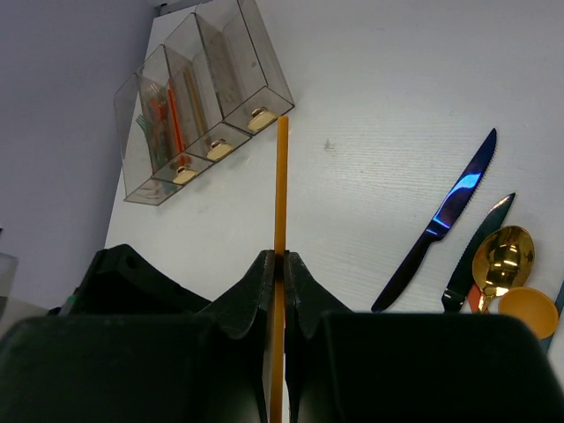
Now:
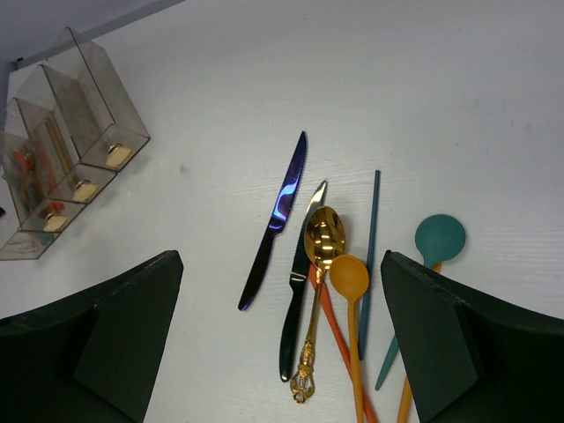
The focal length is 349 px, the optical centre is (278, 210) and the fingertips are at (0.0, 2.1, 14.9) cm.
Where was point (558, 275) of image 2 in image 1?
out of view
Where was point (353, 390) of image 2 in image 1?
out of view
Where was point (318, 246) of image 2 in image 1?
[495, 270]
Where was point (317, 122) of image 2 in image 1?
[513, 121]
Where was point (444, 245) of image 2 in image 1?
out of view
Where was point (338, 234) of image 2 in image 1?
[526, 263]
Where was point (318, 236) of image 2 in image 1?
[500, 259]
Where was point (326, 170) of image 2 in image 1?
[517, 181]
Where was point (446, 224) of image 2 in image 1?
out of view
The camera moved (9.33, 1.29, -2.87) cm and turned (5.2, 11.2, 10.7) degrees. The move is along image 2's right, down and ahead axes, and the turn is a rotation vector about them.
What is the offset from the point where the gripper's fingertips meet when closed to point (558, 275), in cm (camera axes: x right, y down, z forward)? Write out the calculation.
In image 1: out of view, so can't triangulate
Depth: about 27.4 cm
Right of the camera: about 22.3 cm
Down from the camera: about 5.2 cm
Offset = (right, down, depth) - fingertips = (22.3, 5.2, 27.4) - (0.0, 2.1, 14.9) = (22.3, 3.1, 12.5) cm
Would closing now pinch that exact spot? no
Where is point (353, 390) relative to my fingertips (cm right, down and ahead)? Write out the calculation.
In image 1: out of view, so can't triangulate
Depth: about 32.7 cm
Right of the camera: about 7.1 cm
Down from the camera: about 17.2 cm
Offset = (right, down, depth) - fingertips = (7.1, 17.2, 32.7) - (0.0, 2.1, 14.9) = (7.1, 15.1, 17.8) cm
Would closing now pinch that exact spot? no
